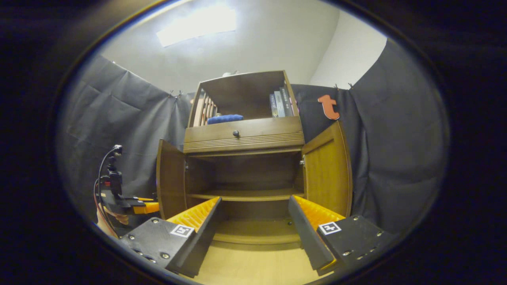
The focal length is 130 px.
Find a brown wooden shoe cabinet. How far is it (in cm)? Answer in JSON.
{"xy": [243, 134], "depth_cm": 50.1}
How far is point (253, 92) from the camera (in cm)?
83.3
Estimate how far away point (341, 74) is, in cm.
110.8
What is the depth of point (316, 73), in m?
1.794
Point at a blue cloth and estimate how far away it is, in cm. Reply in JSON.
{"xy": [225, 118], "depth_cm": 58.2}
